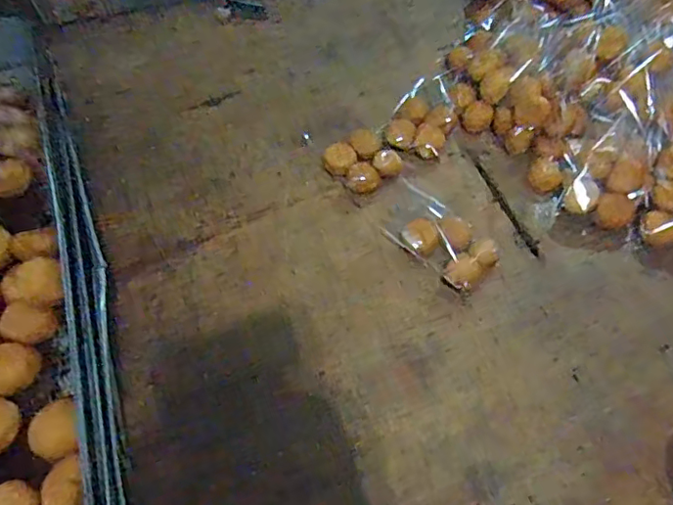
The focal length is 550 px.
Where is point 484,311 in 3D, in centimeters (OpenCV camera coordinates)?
(19.2, 7.7, 70.0)

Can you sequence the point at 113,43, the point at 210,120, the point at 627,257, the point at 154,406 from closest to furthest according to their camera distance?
1. the point at 154,406
2. the point at 627,257
3. the point at 210,120
4. the point at 113,43

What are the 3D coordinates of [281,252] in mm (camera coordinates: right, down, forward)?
(-75, 1, 766)

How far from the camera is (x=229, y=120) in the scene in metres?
0.899

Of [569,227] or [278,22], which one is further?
[278,22]

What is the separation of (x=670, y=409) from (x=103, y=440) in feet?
1.985

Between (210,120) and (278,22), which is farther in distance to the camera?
(278,22)

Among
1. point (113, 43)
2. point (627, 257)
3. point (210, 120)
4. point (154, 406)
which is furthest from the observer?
point (113, 43)

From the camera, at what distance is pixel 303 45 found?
1.021 metres

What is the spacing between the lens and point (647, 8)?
838 mm

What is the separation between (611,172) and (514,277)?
203 millimetres

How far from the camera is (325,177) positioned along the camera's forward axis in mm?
826

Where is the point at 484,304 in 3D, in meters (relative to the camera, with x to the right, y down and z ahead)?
(0.193, 0.068, 0.703)

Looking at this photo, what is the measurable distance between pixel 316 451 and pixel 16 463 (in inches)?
11.22

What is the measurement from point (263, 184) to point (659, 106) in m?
0.591

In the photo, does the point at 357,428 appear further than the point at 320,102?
No

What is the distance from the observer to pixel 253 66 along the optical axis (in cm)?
98.8

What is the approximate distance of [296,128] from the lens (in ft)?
2.883

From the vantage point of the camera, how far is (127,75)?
951mm

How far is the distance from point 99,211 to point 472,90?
0.586m

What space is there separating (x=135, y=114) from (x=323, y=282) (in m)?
0.431

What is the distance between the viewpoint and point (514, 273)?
72.5cm

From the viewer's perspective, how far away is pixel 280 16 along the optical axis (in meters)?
1.066
